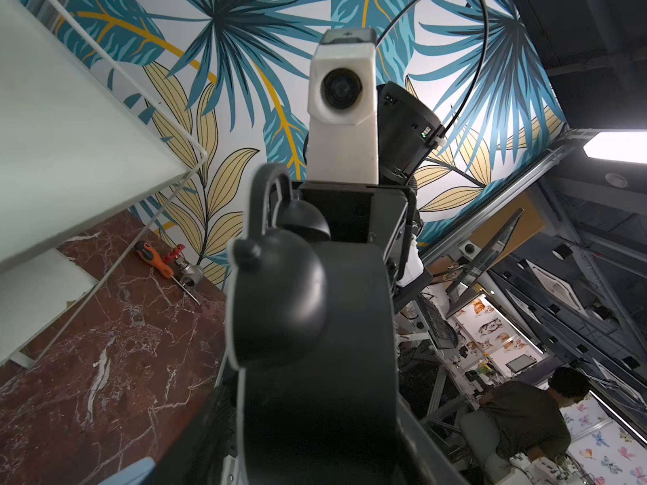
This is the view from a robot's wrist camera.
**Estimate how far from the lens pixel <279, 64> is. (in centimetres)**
60.9 centimetres.

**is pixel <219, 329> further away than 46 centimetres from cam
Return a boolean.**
True

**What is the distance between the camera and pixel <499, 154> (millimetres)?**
745 millimetres.

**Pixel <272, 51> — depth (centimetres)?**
59.8 centimetres.

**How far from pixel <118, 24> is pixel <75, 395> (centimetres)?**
68.5 centimetres.

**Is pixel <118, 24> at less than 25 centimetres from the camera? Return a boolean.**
False

